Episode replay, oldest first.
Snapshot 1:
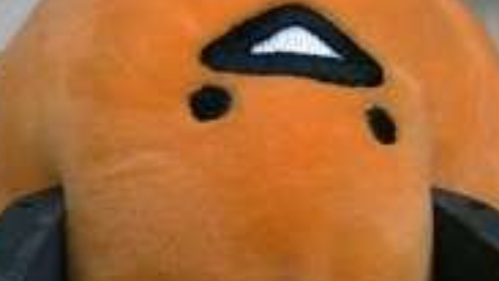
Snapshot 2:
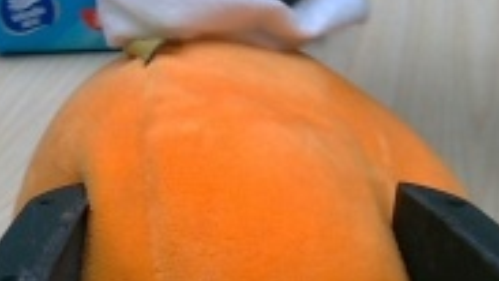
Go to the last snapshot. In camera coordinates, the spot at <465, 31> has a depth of 0.361 meters.
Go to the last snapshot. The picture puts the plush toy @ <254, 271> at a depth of 0.080 meters.
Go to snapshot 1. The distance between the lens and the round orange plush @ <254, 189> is 0.076 meters.
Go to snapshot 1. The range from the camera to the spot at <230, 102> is 0.081 meters.
